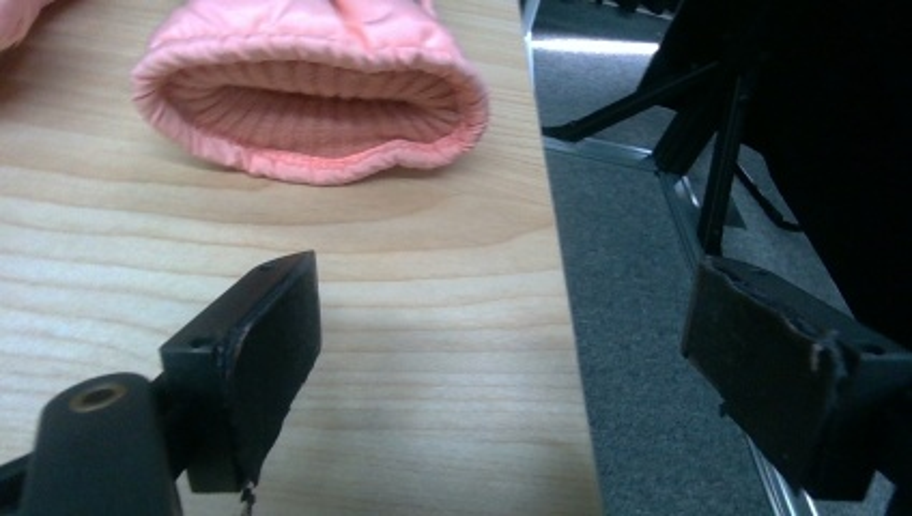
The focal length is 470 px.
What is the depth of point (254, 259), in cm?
13.4
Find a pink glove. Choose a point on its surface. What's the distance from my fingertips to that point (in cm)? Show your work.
Where the fingertips would meet: at (492, 284), depth ~ 11.2 cm
Pink glove: at (315, 91), depth ~ 13.5 cm
Forward = object depth - fingertip depth = 13.5 - 11.2 = 2.3 cm
Right of the fingertips ~ -4.9 cm
Down from the fingertips ~ -5.5 cm
Distance = sqrt(forward**2 + right**2 + down**2) = sqrt(2.3**2 + (-4.9)**2 + (-5.5)**2) = 7.7 cm
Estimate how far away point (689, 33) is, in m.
1.090
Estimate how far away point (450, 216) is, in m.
0.160
